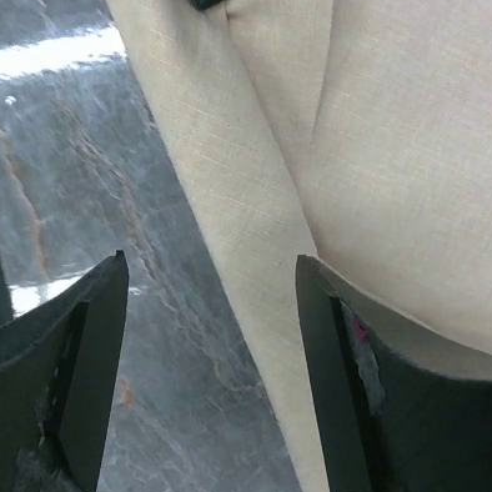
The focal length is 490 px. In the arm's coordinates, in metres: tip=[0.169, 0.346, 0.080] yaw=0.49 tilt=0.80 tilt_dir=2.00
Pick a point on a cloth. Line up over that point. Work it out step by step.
Cloth: pixel (392, 109)
Where the gripper would land: (205, 243)
Offset right in the picture ≈ 0.083 m
Offset up in the picture ≈ 0.056 m
Picture right, in the arm's axes = (cos(yaw), sin(yaw)) = (cos(0.49), sin(0.49)) = (0.882, 0.471)
Picture up, in the arm's axes = (-sin(yaw), cos(yaw)) = (-0.471, 0.882)
Move = offset right * picture right + offset up * picture up = 0.083 * (0.882, 0.471) + 0.056 * (-0.471, 0.882) = (0.047, 0.088) m
New position = tip + move = (0.169, 0.346) + (0.047, 0.088) = (0.216, 0.434) m
Distance to move = sqrt(0.047^2 + 0.088^2) = 0.100 m
Lined up to begin with (within 0.02 m)? 0.100 >= 0.02, so no
